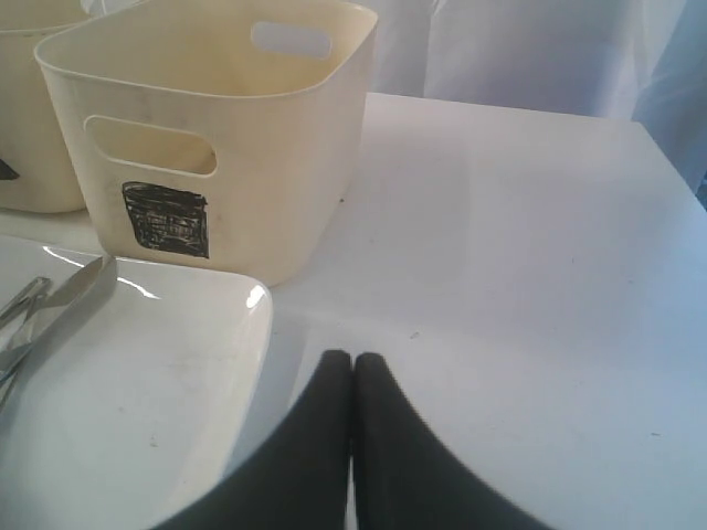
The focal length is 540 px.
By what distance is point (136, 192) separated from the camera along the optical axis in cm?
34.0

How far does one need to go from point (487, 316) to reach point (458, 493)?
0.321 metres

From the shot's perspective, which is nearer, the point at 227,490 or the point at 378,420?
the point at 227,490

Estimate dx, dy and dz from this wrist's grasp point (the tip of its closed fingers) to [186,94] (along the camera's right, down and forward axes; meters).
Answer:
(-0.085, -0.107, 0.162)

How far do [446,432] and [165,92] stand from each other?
23.5 cm

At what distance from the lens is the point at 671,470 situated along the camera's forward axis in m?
0.286

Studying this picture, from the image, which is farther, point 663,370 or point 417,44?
point 417,44

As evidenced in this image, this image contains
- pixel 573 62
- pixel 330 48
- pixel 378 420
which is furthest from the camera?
pixel 573 62

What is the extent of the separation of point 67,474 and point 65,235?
218mm

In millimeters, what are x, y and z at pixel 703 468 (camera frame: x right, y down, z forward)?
(184, 120, 288)

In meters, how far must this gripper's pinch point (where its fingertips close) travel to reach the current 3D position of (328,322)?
0.247

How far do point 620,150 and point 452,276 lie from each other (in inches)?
12.80

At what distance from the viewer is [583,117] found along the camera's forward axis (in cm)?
69.0

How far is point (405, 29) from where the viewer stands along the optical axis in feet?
2.326

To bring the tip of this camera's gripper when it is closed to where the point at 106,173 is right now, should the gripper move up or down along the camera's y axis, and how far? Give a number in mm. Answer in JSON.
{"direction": "up", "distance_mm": 73}

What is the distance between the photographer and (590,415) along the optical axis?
31.3 cm

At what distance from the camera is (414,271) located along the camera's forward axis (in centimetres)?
41.6

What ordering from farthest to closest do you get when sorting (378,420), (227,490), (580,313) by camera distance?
(580,313)
(378,420)
(227,490)

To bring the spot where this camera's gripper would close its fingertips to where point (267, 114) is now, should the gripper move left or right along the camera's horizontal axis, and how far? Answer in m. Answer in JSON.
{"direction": "left", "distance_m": 0.045}

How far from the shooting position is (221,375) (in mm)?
316

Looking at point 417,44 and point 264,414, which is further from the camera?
point 417,44

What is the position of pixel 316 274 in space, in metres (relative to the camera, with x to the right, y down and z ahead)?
(-0.027, 0.025, 0.408)

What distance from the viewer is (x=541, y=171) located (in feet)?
1.840

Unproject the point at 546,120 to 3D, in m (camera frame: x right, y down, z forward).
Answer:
(0.239, -0.148, 0.677)

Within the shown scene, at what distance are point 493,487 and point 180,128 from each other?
24.7 centimetres

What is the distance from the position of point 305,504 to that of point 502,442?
261mm

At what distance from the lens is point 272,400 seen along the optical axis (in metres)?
0.311
